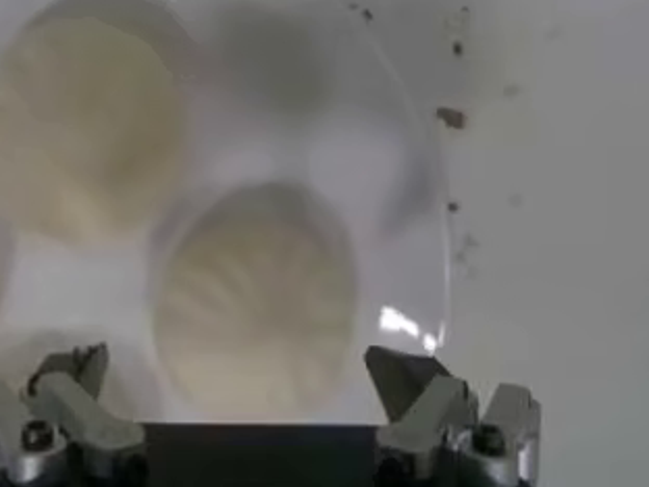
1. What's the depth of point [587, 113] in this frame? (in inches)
13.1 inches
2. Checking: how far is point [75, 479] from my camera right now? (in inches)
5.5 inches
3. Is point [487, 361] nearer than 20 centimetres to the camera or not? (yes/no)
No
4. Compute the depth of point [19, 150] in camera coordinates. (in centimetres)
24.7 centimetres
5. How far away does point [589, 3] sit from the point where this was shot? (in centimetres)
32.8 centimetres
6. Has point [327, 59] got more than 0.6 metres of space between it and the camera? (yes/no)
No
